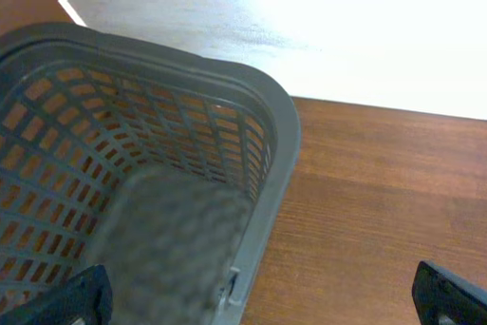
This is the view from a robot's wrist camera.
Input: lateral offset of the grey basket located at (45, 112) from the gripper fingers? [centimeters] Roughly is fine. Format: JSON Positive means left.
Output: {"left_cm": 22}
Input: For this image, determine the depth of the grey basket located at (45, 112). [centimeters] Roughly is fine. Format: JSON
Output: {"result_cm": 31}
